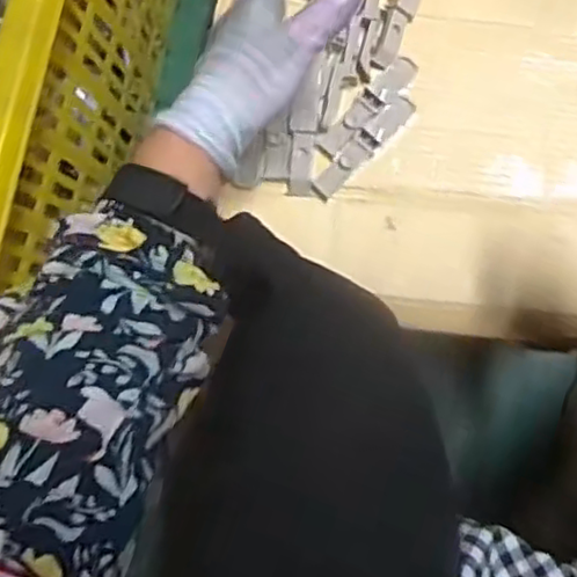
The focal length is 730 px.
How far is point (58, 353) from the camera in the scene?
0.363 meters

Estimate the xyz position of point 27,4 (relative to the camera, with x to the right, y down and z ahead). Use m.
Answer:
(-0.170, -0.189, 0.482)

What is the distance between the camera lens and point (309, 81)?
53.9cm

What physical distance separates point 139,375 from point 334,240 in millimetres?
213

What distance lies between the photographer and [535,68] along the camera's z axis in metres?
0.543

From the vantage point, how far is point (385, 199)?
0.544 m

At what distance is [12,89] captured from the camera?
47.8 centimetres

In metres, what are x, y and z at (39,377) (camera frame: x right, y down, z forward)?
(-0.105, 0.033, 0.359)

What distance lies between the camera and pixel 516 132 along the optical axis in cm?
53.5

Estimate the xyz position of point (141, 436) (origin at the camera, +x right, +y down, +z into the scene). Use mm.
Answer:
(-64, 63, 380)

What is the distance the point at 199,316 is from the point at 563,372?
1.715ft

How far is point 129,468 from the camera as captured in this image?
372 millimetres

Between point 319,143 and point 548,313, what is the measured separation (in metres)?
0.210

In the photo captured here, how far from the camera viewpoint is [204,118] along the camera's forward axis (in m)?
0.395

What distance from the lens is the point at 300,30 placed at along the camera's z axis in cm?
39.6
